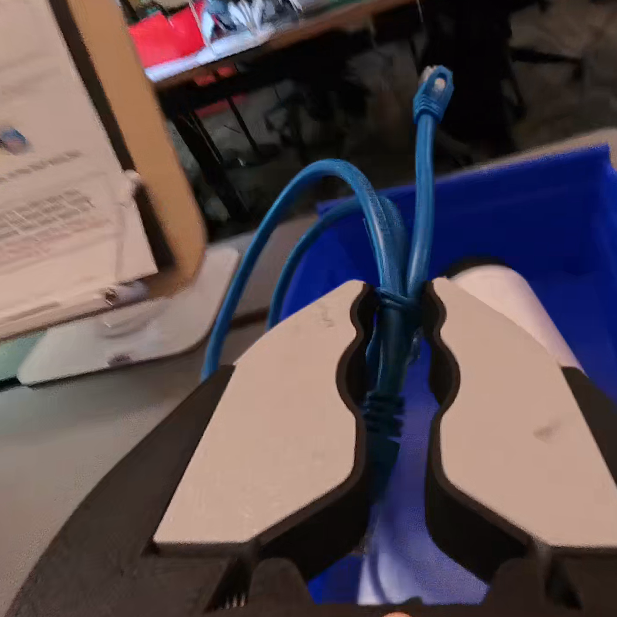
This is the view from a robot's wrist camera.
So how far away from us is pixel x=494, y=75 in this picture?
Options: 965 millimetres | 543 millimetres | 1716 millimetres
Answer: 1716 millimetres
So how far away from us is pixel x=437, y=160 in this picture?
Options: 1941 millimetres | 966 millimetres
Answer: 1941 millimetres
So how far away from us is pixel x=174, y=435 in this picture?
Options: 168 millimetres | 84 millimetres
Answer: 84 millimetres
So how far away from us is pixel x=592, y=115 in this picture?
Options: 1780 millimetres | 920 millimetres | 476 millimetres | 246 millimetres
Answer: 1780 millimetres
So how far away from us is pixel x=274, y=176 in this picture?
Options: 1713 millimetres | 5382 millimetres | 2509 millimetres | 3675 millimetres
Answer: 2509 millimetres
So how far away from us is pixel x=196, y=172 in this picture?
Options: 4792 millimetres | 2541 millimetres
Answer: 2541 millimetres
